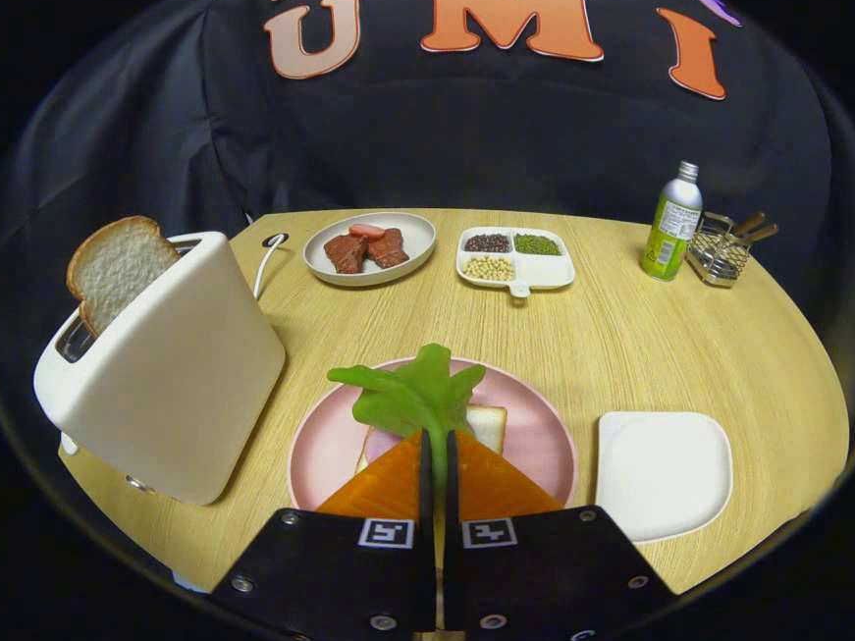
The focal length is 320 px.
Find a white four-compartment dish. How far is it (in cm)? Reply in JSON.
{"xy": [543, 270], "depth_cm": 41.6}
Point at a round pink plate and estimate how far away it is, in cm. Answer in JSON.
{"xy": [538, 450], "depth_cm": 20.7}
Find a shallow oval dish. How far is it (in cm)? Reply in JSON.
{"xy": [416, 229], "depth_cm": 52.6}
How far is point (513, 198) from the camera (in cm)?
68.5
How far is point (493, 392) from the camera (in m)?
0.252
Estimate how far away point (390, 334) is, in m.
0.343
